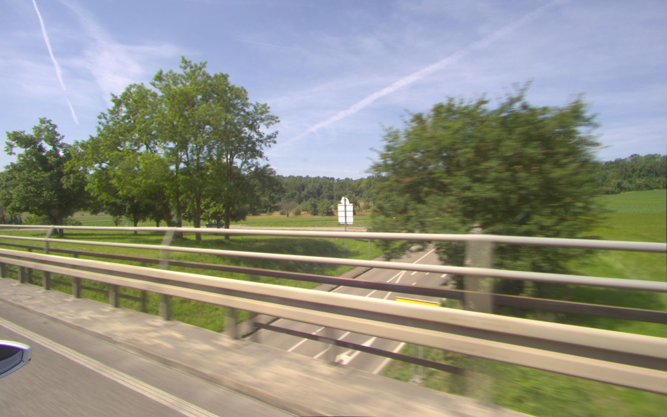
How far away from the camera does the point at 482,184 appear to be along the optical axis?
10017mm

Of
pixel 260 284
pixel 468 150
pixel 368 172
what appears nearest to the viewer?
pixel 468 150

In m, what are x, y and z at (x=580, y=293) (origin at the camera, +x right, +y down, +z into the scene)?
(9.95, 3.06, 13.77)

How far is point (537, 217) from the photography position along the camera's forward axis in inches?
374

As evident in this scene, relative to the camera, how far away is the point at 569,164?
10048 millimetres

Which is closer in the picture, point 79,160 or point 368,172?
point 368,172

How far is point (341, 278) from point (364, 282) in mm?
2203

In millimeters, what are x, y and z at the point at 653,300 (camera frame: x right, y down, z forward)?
(11429, 2942, 12176)

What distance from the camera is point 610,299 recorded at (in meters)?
12.7

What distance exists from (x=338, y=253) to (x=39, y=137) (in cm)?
3397

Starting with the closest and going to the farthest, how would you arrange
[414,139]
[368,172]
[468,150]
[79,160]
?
[468,150] → [414,139] → [368,172] → [79,160]

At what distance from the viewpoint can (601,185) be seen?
1005cm

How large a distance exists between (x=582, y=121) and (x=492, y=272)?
487 centimetres

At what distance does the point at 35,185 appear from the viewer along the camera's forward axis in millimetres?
35032

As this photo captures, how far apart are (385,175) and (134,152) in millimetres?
27851

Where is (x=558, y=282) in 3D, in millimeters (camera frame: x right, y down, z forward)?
(10079, 2930, 15305)

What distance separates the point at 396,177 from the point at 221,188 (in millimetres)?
28302

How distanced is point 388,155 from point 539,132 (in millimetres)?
4847

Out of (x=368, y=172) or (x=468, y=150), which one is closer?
(x=468, y=150)

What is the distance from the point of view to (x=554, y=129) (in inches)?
401

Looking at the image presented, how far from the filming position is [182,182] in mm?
26718

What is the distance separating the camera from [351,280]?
29988 mm
